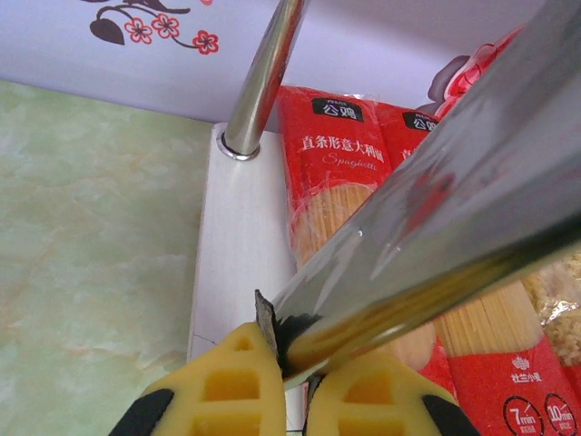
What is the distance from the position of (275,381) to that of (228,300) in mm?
129

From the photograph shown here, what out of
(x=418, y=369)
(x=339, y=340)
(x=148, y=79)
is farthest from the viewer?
(x=148, y=79)

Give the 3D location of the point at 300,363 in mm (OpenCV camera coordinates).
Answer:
(2, 29, 71)

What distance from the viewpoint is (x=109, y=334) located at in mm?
221

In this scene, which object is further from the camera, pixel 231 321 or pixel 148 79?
pixel 148 79

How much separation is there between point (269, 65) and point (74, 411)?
0.714 feet

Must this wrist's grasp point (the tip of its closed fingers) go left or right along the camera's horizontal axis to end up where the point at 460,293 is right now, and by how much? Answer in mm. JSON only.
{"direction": "right", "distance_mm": 22}

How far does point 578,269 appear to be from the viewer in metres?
0.26

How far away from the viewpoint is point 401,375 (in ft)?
0.22

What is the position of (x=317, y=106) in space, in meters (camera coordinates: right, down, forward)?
(0.020, -0.081, 0.261)

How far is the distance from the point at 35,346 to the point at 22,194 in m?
0.11

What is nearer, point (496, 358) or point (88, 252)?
point (496, 358)

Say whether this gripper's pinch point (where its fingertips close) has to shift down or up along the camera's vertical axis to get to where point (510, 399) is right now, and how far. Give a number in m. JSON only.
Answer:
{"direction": "down", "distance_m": 0.066}

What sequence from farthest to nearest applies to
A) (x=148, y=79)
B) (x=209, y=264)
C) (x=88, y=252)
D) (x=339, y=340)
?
(x=148, y=79) > (x=88, y=252) > (x=209, y=264) > (x=339, y=340)

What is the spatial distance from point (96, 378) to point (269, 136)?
0.633 feet

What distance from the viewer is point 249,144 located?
0.793 feet

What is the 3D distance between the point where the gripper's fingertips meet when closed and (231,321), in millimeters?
97

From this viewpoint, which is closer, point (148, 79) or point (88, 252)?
point (88, 252)

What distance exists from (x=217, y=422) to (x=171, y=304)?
0.20 metres

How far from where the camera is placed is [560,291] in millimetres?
246

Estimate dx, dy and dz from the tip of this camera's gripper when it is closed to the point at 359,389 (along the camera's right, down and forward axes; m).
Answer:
(0.012, 0.003, -0.028)

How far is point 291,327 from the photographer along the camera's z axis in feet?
0.25

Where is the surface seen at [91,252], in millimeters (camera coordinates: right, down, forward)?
(-137, 24, 244)

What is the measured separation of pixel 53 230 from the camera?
243 millimetres

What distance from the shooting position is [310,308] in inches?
2.93

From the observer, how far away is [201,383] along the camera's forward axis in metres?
0.07

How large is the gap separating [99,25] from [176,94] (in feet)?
0.25
